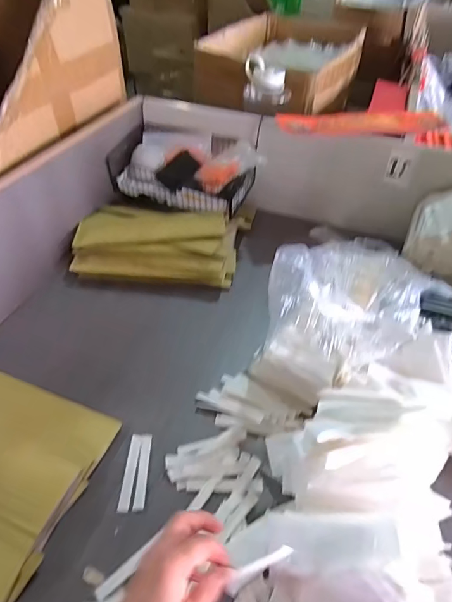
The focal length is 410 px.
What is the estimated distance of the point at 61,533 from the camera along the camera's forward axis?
455 millimetres

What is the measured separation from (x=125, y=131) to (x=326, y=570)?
0.81 meters

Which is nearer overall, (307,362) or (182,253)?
(307,362)

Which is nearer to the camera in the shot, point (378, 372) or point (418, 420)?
point (418, 420)

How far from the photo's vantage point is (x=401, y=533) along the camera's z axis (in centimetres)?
41.8

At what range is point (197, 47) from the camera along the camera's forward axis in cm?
97.4

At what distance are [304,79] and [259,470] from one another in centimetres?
79.3

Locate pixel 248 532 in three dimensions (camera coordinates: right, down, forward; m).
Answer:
(0.025, 0.258, 0.457)

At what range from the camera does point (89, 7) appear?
74.5 centimetres

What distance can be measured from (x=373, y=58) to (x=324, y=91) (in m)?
0.45

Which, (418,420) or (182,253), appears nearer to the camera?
(418,420)

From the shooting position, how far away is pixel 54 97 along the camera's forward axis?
72.5 cm

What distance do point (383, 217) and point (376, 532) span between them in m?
0.64

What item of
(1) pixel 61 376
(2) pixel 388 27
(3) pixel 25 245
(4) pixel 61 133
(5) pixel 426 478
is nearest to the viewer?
(5) pixel 426 478

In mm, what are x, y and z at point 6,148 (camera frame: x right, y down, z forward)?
(-346, -241, 645)

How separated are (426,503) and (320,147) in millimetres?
627

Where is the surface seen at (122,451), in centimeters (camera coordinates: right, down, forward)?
(-13.2, 19.3, 52.2)

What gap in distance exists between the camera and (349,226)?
2.866 ft

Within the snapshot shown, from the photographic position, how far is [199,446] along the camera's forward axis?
0.53 meters

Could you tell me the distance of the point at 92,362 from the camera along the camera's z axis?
24.25 inches

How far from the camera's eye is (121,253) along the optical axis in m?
0.73

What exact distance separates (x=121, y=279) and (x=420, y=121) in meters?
0.65

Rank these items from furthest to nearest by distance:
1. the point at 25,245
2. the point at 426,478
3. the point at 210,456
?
the point at 25,245
the point at 210,456
the point at 426,478
